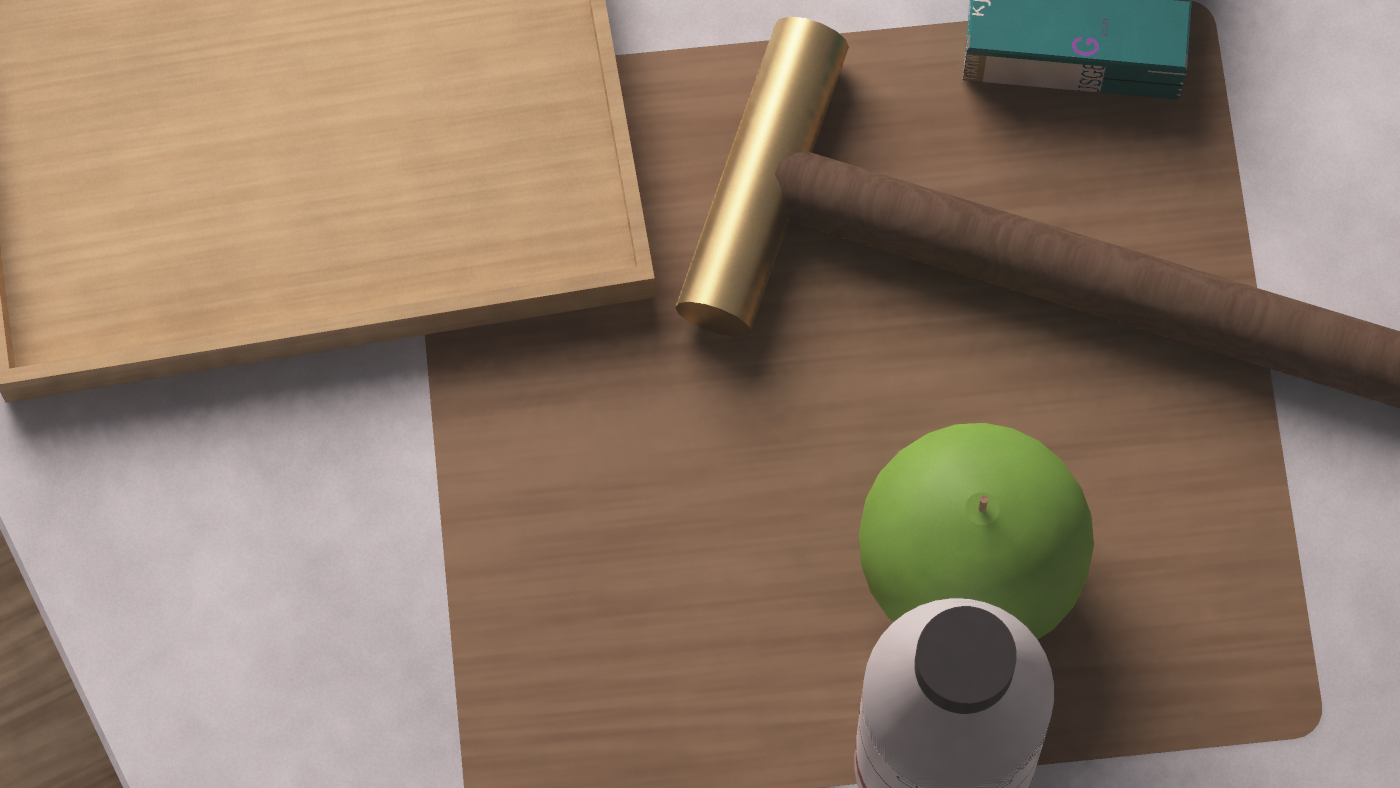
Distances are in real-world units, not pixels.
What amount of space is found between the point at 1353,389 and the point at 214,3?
0.418m

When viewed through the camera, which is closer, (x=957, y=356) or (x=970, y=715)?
(x=970, y=715)

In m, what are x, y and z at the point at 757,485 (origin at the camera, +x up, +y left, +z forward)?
(-0.031, -0.019, 1.386)

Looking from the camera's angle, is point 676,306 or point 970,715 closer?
point 970,715

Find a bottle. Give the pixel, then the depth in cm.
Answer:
[953, 700], 121.7 cm

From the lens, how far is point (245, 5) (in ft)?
4.726

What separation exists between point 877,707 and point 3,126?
0.391 meters

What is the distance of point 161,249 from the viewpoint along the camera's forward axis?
141.2 cm

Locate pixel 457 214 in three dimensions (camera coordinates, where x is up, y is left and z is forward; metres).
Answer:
(0.062, 0.084, 1.415)

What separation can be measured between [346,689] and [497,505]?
0.081 meters

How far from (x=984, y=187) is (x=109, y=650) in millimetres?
339

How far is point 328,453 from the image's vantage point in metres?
1.391

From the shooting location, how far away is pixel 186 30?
143.8 cm

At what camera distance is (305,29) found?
56.59 inches

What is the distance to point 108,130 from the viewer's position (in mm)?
1426

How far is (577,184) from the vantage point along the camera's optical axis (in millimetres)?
1418

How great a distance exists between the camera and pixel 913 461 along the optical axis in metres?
1.326
